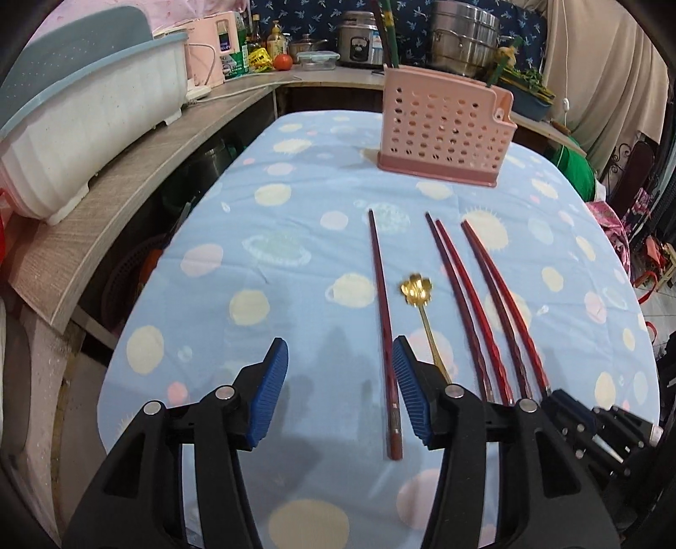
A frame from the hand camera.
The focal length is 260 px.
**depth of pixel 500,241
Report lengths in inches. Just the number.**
10.1

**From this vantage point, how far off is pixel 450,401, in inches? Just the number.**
2.7

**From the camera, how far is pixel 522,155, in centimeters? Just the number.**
43.0

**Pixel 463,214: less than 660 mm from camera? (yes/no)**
yes

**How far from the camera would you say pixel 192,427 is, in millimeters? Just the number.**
61

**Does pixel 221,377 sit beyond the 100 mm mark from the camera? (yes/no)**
yes

